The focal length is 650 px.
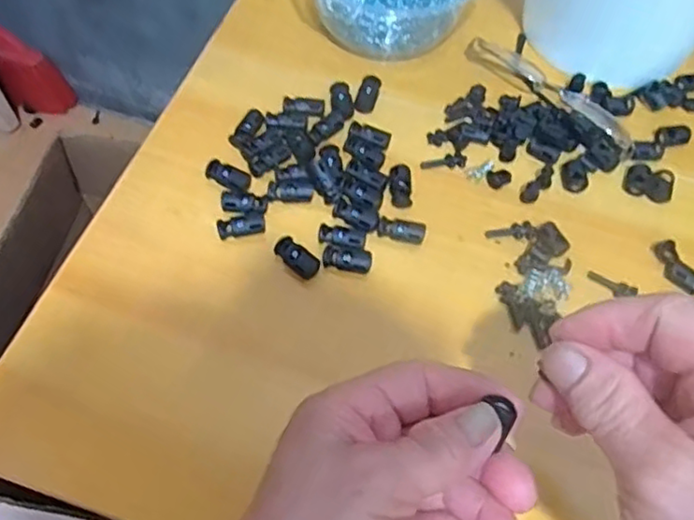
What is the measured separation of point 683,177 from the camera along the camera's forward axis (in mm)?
414

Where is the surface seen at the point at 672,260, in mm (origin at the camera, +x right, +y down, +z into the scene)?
(188, 0, 377)

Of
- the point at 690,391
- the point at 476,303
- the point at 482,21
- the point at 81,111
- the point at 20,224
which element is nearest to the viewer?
the point at 690,391

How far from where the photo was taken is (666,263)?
37.8 cm

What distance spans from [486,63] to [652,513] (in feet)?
1.121

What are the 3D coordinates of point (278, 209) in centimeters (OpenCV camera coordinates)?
(-4.1, -3.0, 38.7)

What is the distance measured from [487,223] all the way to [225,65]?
0.205m

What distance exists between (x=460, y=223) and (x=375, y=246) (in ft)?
0.181

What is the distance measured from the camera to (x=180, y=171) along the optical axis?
1.310 feet

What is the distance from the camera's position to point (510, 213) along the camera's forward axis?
39.4cm

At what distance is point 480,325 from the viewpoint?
354mm

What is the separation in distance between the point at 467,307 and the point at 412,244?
0.048 metres

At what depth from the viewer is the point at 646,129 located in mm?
435

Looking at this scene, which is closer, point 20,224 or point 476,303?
point 476,303

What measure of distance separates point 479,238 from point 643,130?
14.9cm

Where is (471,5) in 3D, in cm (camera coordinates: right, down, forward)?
(9.5, -19.4, 49.8)

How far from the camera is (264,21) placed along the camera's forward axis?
47.7 centimetres

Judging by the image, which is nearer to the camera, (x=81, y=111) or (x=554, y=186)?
(x=554, y=186)

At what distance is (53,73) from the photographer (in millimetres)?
1108

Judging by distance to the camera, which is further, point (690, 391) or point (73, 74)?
point (73, 74)

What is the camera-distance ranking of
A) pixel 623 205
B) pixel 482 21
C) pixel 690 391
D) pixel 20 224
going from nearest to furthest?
pixel 690 391, pixel 623 205, pixel 482 21, pixel 20 224

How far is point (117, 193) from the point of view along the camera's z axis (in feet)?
1.289

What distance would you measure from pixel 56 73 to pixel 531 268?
100.4 centimetres
